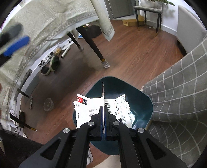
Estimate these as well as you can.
> Distance, the red label at pixel (81, 100) to the point at (62, 64)?
1.007 meters
> Identify the one closer to the camera: the point at (130, 75) or the red label at pixel (81, 100).
the red label at pixel (81, 100)
> Work out whether the point at (63, 107) or the point at (47, 61) is the more distant one.
the point at (47, 61)
> the depth at the point at (119, 49)?
0.787 meters
